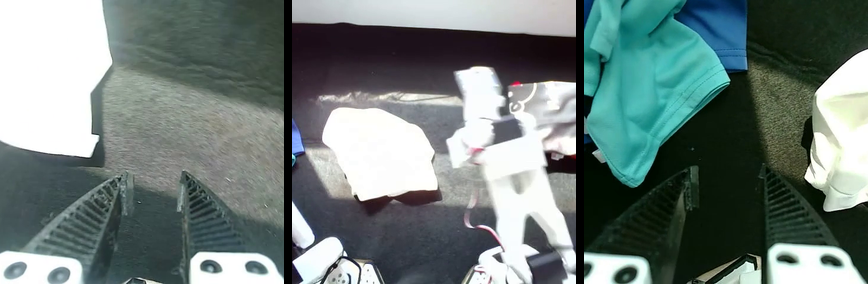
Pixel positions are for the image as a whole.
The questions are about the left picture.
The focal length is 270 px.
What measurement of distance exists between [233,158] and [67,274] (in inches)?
7.63

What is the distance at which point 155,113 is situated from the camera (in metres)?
0.23

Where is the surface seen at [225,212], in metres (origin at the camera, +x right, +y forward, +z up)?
(0.031, 0.102, -0.026)

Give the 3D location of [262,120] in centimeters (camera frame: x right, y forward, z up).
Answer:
(10.2, 22.9, 1.8)

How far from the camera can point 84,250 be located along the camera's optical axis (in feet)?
0.28

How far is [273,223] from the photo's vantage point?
0.25 meters

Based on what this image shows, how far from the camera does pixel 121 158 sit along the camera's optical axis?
9.67 inches

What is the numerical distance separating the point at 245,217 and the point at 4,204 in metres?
0.23

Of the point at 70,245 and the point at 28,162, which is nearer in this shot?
the point at 70,245

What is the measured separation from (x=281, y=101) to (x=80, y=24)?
17.9 cm

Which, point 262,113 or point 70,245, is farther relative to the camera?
point 262,113

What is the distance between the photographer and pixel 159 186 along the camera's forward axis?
0.814ft

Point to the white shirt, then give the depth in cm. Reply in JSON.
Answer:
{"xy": [24, 71], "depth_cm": 23.6}

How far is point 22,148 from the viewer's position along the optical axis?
25.0 cm

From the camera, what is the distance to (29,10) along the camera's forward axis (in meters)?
0.22

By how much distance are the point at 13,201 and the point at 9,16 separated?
0.17 metres

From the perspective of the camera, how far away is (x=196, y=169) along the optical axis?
0.24 metres
